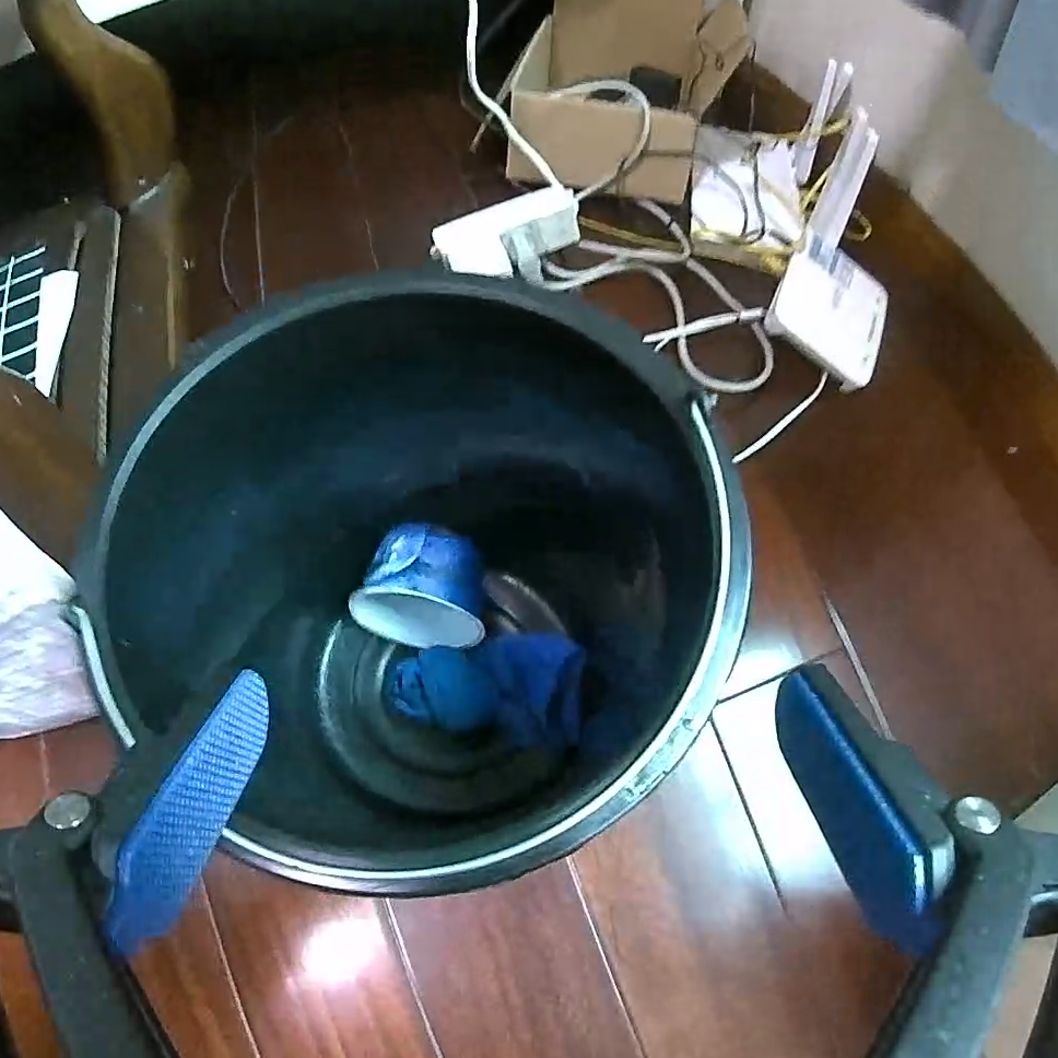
For the blue paper cup, the width is 0.073 m.
Looking at the black round trash bin and the blue paper cup, what sits nearer the lens is the black round trash bin.
The distance from the camera to the blue cloth located at (520, 684) is 0.405 m.
